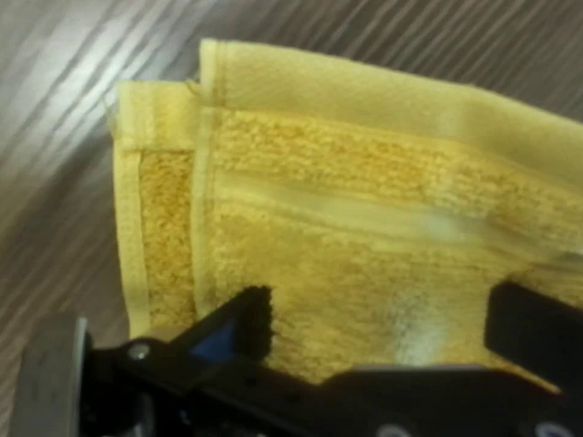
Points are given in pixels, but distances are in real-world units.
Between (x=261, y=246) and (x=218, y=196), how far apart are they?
20 millimetres

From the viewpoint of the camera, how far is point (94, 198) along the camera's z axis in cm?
14.7

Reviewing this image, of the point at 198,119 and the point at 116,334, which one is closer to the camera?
the point at 198,119

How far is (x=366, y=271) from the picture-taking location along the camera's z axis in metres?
0.136

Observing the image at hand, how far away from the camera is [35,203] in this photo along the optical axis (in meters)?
0.147

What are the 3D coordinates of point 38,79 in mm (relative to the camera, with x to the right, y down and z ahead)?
(-77, -42, 136)

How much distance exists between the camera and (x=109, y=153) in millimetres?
143

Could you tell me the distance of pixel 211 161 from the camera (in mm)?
134

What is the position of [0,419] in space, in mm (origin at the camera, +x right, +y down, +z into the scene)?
(-112, 77, 172)

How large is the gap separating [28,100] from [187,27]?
0.178ft

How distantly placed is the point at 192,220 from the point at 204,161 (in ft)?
0.061

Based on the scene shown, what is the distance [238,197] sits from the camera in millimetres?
136

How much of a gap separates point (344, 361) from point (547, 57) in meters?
0.116

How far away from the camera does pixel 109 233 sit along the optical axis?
0.495ft

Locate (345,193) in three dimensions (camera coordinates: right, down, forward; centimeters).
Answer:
(1.6, -0.7, 13.5)

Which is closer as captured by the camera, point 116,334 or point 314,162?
point 314,162

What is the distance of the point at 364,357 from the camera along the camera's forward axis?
0.149m

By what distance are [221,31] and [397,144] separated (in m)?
0.062

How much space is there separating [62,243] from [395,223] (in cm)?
11.0

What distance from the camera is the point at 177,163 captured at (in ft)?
0.446
